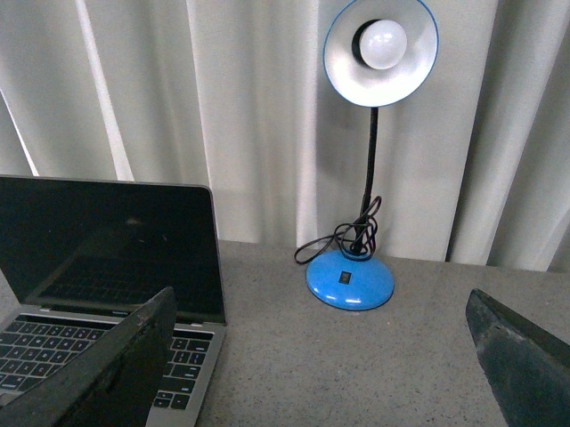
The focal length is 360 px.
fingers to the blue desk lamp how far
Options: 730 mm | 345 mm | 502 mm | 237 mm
345 mm
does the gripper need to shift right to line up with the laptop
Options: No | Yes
No
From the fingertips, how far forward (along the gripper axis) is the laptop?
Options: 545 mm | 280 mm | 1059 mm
280 mm
